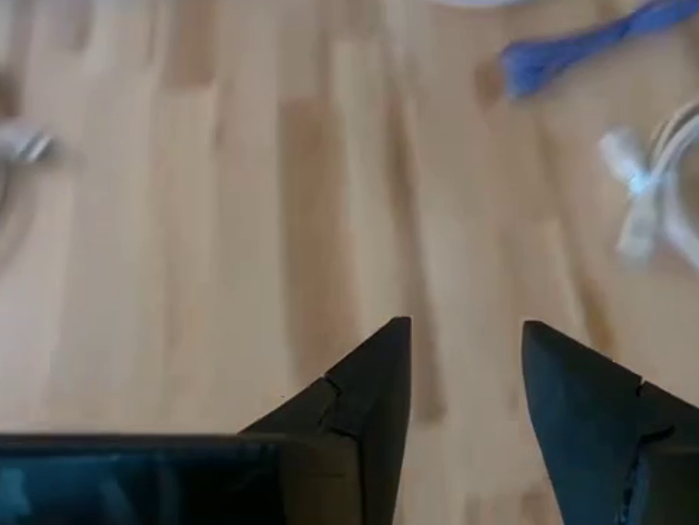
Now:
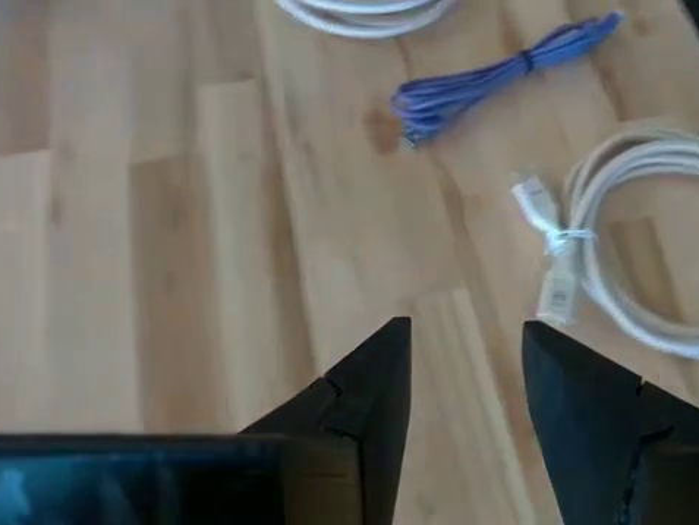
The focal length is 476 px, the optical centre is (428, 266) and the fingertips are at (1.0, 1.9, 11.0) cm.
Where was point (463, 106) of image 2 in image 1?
[563, 63]
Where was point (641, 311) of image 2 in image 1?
out of view
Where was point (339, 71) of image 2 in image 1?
[451, 34]
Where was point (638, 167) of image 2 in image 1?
out of view
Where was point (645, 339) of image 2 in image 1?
out of view
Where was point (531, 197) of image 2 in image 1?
[619, 146]
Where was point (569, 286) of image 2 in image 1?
[649, 223]
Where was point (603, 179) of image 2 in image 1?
[687, 133]
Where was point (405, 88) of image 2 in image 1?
[509, 49]
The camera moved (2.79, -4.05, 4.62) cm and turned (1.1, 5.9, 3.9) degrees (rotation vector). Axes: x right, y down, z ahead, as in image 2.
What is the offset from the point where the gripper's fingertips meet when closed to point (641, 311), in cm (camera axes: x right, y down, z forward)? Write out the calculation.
In image 1: out of view, so can't triangulate
Depth ~ 25.7 cm
Right of the camera = (x - centre x) * depth / focal length = (641 - 428) * 25.7 / 476 = 11.5 cm
Down from the camera = (y - centre y) * depth / focal length = (311 - 266) * 25.7 / 476 = 2.4 cm
Offset = (right, down, depth) - fingertips = (11.5, 2.4, 25.7) - (1.0, 1.9, 11.0) = (10.5, 0.5, 14.7) cm
Would closing now pinch that exact spot? no
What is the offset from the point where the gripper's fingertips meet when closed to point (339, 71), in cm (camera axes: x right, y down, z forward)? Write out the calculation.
In image 1: (451, 34)
Lens distortion: small
With the camera's turn undone = (451, 34) rotated by (-1.1, -5.9, -3.9) degrees = (387, 45)
Parallax in x = 387 - 339 = 48 px
Pixels from centre = 387 - 428 = -41 px
Depth = (focal length * move right - pixels from centre * move ahead) / parallax = (476 * 2.79 - (-41) * 4.62) / 48 = (1328.04 - (-189.42)) / 48 = 1517.46 / 48 = 31.6 cm
Right of the camera = (x - centre x) * depth / focal length = (339 - 428) * 31.6 / 476 = -5.9 cm
Down from the camera = (y - centre y) * depth / focal length = (71 - 266) * 31.6 / 476 = -12.9 cm
Offset = (right, down, depth) - fingertips = (-5.9, -12.9, 31.6) - (1.0, 1.9, 11.0) = (-6.9, -14.8, 20.6) cm
Would closing now pinch that exact spot? no
